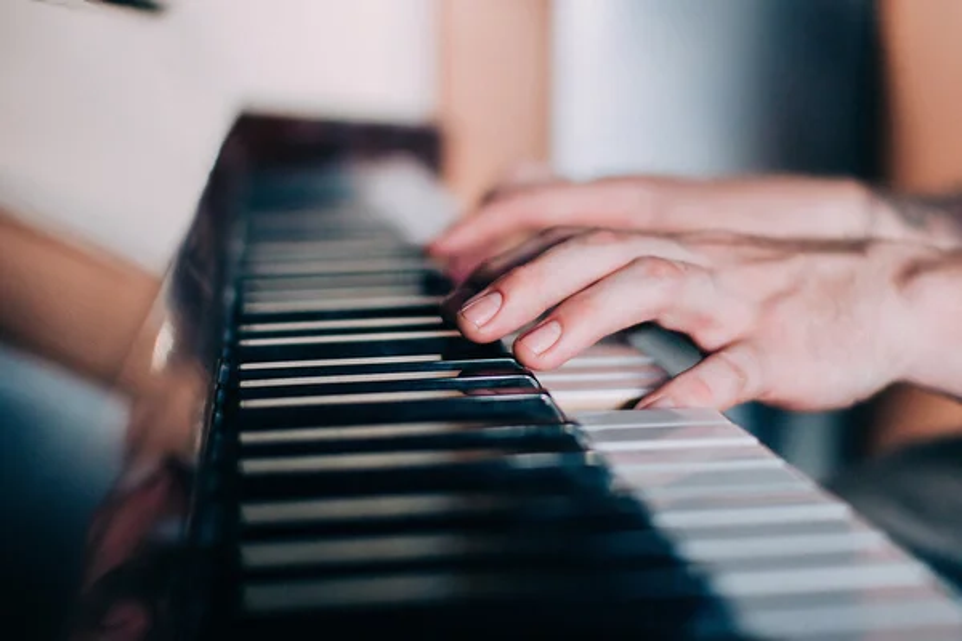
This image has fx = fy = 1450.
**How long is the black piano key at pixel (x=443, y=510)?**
Roughly 9.3 centimetres.

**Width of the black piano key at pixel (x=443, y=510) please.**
Roughly 0.9 centimetres.

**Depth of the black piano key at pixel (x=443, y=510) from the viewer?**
Roughly 34.7 centimetres.

